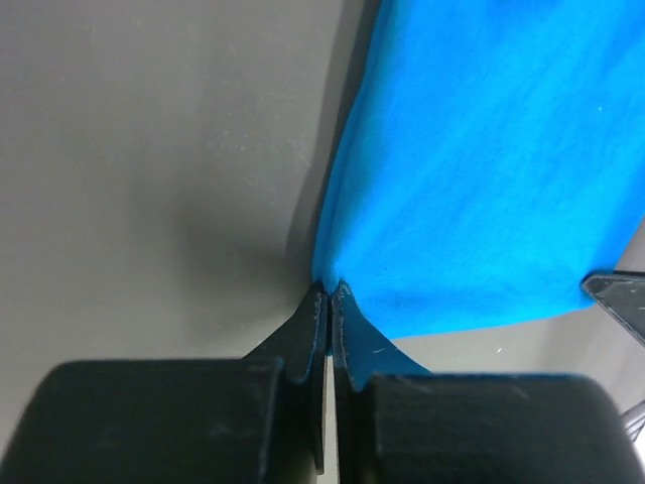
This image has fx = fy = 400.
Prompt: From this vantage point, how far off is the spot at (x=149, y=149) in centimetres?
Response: I'd estimate 10.1cm.

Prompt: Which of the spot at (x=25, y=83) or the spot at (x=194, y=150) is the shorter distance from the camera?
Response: Going with the spot at (x=25, y=83).

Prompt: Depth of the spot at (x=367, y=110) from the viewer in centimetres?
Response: Close to 12.4cm.

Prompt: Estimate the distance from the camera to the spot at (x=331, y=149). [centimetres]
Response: Looks like 12.9cm.

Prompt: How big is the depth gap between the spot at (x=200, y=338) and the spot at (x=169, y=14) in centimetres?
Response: Roughly 4.0cm farther from the camera.

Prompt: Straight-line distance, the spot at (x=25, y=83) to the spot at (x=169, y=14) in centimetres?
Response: About 3.5cm apart.

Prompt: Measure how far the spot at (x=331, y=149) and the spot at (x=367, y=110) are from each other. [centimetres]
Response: 1.7cm or so.

